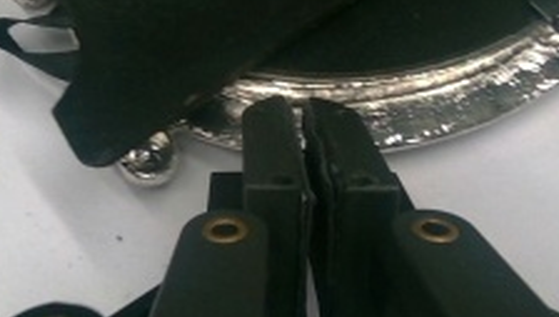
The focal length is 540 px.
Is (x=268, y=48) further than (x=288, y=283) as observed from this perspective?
Yes

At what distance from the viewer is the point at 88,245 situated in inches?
4.15

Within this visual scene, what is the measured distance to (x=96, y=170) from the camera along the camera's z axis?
0.367 ft

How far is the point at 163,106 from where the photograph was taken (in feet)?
0.28

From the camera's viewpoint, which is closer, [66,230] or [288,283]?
[288,283]

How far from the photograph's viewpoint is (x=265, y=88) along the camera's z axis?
98 millimetres

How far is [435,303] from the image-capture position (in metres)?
0.06

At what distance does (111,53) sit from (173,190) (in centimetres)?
2.9

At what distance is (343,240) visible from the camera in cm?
7.4

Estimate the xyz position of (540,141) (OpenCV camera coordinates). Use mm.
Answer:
(59, -4, 125)

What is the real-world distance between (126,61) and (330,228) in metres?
0.04

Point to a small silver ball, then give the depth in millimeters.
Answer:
(148, 163), 94 millimeters

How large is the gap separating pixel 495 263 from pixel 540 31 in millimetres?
65

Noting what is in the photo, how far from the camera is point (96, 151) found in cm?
8.2

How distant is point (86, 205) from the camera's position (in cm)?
10.9

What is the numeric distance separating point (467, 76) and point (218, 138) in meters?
0.05

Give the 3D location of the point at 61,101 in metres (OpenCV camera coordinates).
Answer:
(-0.035, -0.009, 0.085)

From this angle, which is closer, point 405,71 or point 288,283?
point 288,283
